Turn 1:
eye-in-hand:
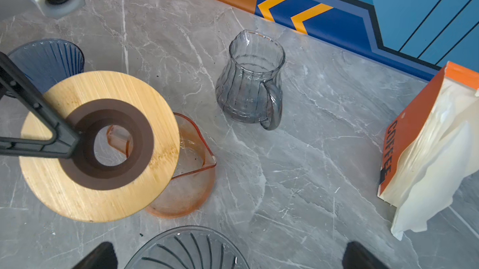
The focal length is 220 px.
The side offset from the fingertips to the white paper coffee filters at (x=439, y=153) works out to 23.2cm right.
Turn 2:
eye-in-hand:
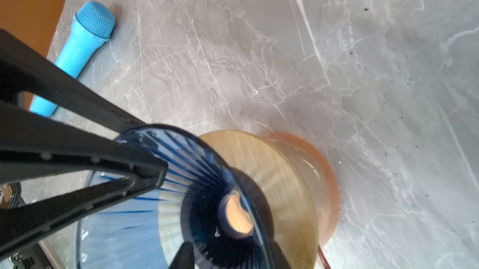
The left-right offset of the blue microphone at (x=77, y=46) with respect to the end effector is 22.5cm left.
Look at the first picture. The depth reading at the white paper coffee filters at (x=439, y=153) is 24.9cm.
